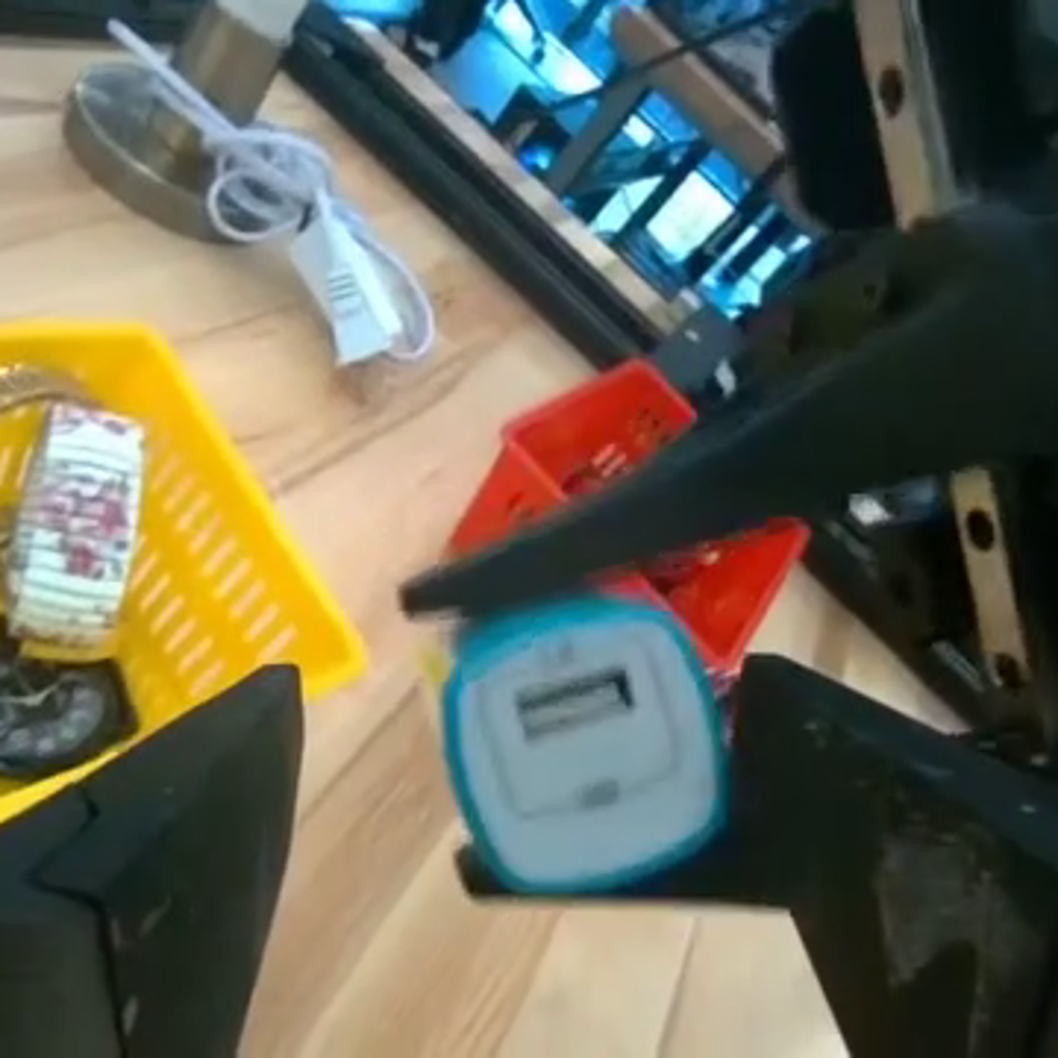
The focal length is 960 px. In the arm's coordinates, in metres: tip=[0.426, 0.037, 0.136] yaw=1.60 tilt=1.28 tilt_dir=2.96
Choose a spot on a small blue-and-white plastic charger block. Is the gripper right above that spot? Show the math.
Small blue-and-white plastic charger block: pixel (583, 745)
Going straight down, the gripper lands at: (524, 712)
Error right in the picture ≈ 0.009 m
Error up in the picture ≈ 0.000 m
Picture right, in the arm's axes = (cos(yaw), sin(yaw)) = (cos(1.60), sin(1.60)) = (-0.029, 1.000)
Picture up, in the arm's axes = (-sin(yaw), cos(yaw)) = (-1.000, -0.029)
Move = error right · picture right + error up · picture up = 0.009 · (-0.029, 1.000) + 0.000 · (-1.000, -0.029) = (0.000, 0.009) m
Target = tip + move = (0.426, 0.037) + (0.000, 0.009) = (0.426, 0.046) m
Length of the move = √(0.000² + 0.009²) = 0.009 m
Lined up (within 0.02 m)? 0.009 < 0.02, so yes
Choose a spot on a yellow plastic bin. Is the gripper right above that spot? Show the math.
Yellow plastic bin: pixel (218, 530)
Going straight down, the gripper lands at: (524, 712)
Error right in the picture ≈ -0.017 m
Error up in the picture ≈ 0.114 m
Picture right, in the arm's axes = (cos(yaw), sin(yaw)) = (cos(1.60), sin(1.60)) = (-0.029, 1.000)
Picture up, in the arm's axes = (-sin(yaw), cos(yaw)) = (-1.000, -0.029)
Move = error right · picture right + error up · picture up = -0.017 · (-0.029, 1.000) + 0.114 · (-1.000, -0.029) = (-0.114, -0.020) m
Target = tip + move = (0.426, 0.037) + (-0.114, -0.020) = (0.312, 0.017) m
Length of the move = √((-0.114)² + (-0.020)²) = 0.116 m
Lined up (within 0.02 m)? 0.116 ≥ 0.02, so no
